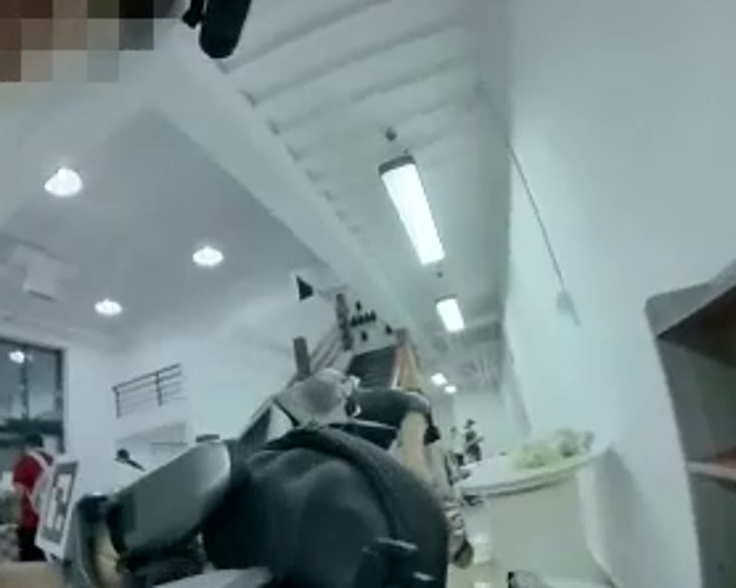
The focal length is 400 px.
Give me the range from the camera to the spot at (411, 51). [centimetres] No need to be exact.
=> 184 cm
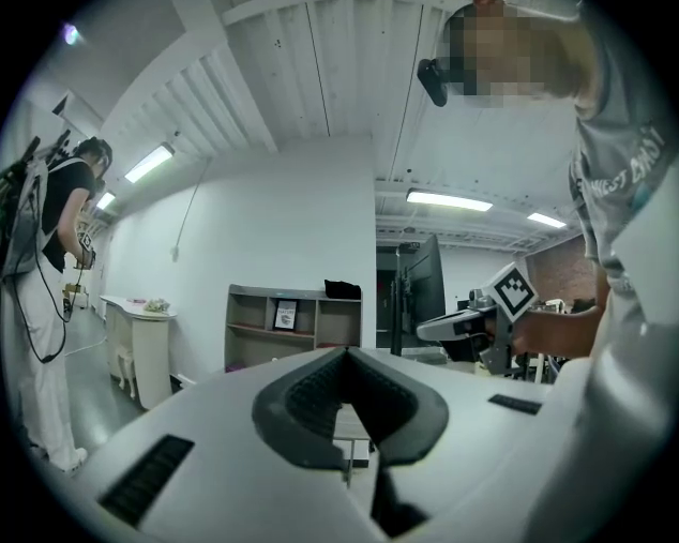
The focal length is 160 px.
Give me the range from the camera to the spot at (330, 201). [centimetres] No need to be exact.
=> 118 cm
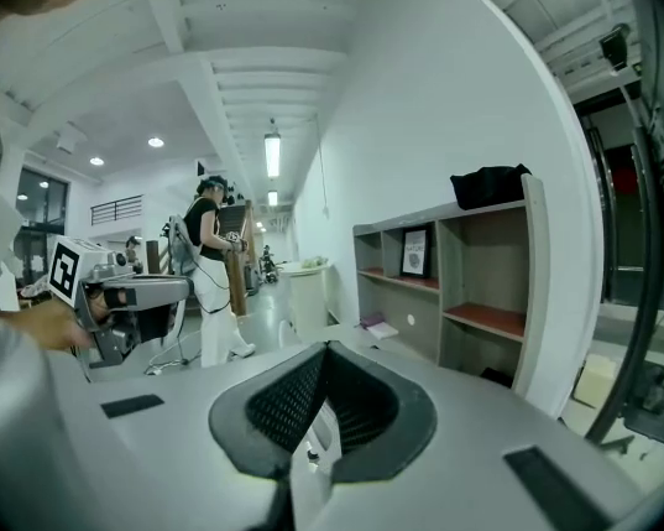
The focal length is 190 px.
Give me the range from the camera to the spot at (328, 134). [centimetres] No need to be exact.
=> 161 cm
